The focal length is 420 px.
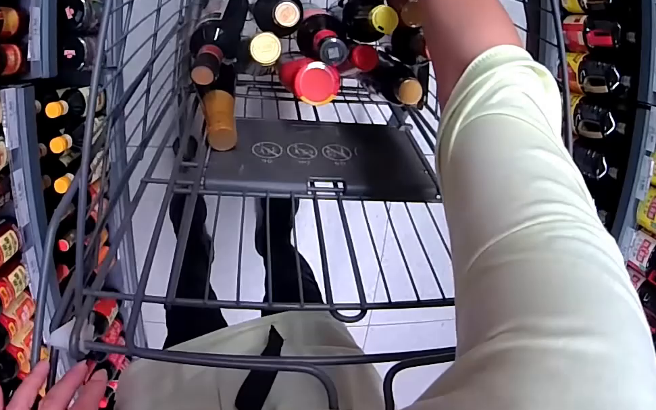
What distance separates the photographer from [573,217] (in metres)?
0.175

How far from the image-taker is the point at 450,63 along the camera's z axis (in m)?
0.276

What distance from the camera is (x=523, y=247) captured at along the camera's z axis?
7.04 inches

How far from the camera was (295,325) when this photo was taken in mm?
635

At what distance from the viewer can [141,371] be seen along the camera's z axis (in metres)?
0.586

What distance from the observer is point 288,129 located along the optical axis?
52.2 cm

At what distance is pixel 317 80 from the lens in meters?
0.459

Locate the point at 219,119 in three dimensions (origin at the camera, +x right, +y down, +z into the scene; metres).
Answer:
(-0.122, -0.097, 0.453)

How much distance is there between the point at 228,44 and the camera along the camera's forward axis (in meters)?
0.506

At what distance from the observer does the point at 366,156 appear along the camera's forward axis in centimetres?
48.8
